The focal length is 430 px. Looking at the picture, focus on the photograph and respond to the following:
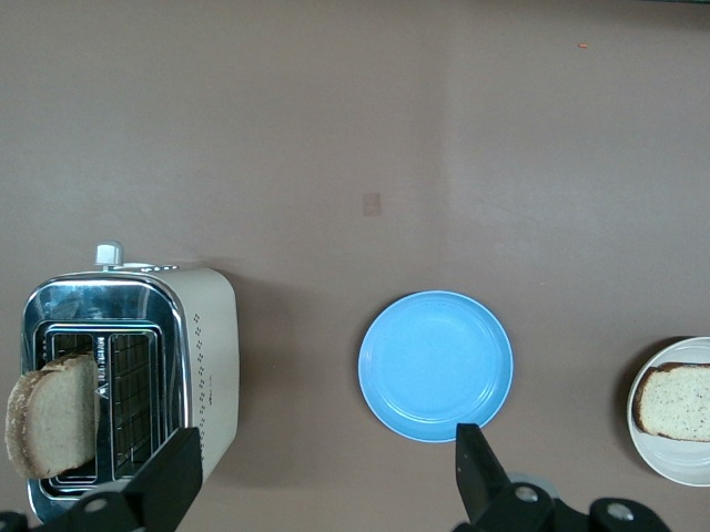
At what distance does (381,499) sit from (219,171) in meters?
0.49

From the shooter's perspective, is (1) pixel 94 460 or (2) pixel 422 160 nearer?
(1) pixel 94 460

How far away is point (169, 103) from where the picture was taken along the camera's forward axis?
1.831 feet

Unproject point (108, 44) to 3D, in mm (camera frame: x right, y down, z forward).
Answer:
(-326, -294, 553)

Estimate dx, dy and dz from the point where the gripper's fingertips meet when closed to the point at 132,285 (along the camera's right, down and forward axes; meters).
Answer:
(-0.195, -0.049, 0.225)

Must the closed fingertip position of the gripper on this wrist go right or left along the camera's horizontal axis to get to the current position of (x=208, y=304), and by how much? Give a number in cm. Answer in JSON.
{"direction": "left", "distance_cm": 15.2}

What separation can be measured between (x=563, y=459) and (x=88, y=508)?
0.62 metres

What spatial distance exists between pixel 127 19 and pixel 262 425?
1.843 ft

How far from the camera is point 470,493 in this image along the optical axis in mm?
129

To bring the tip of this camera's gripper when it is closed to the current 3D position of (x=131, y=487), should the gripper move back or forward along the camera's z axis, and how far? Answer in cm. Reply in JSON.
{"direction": "back", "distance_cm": 4.9}

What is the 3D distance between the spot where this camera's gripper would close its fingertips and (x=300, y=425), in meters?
0.45

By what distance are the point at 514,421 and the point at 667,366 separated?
20.9 cm

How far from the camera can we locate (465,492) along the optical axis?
5.34 inches

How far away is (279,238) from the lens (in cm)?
56.7

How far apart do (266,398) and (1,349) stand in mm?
365

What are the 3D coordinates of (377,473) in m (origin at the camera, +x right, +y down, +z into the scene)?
(0.026, 0.277, 0.583)

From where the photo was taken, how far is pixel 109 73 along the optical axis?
556 mm

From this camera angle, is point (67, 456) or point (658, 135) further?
point (658, 135)

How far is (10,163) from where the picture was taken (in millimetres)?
563

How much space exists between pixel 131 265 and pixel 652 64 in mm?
729

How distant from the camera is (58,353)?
1.304ft

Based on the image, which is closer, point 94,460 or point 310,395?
point 94,460

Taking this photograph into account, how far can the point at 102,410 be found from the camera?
393 millimetres

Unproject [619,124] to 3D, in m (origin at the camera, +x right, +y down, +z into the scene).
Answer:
(0.341, -0.191, 0.557)

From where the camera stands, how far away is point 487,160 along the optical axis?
1.840ft
